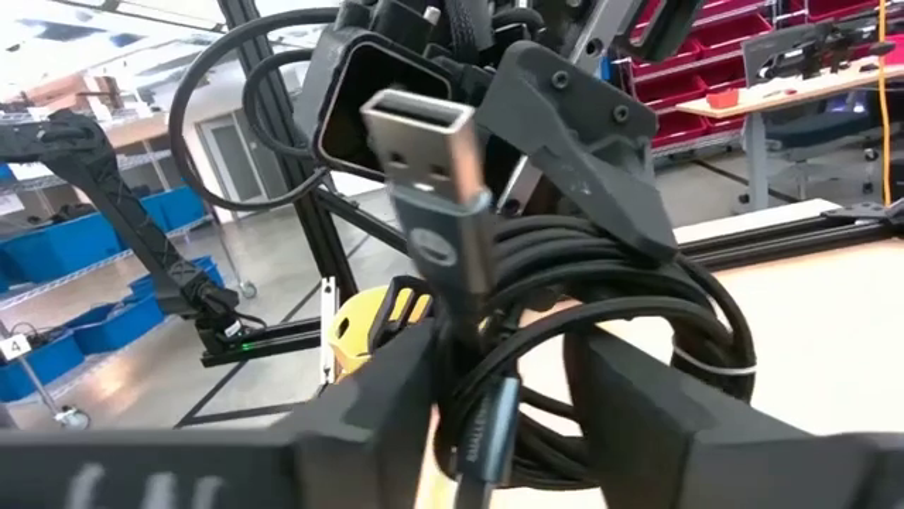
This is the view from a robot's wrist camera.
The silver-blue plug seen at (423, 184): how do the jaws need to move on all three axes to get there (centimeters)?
1.5 cm to the left, then 4.1 cm up, then 2.4 cm back

